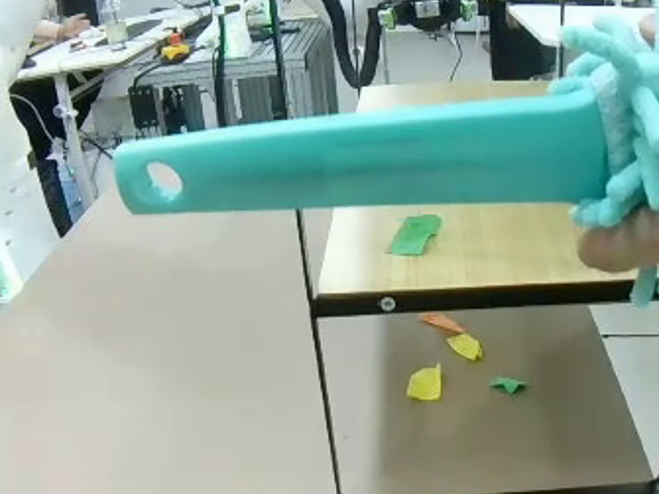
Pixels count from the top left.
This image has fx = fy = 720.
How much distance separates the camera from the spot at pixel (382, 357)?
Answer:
561 mm.
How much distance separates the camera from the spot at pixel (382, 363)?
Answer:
553 mm.
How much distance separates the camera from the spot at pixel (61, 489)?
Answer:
489 mm.
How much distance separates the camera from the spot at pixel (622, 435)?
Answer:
427 mm.
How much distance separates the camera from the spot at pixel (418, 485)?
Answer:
430 mm.
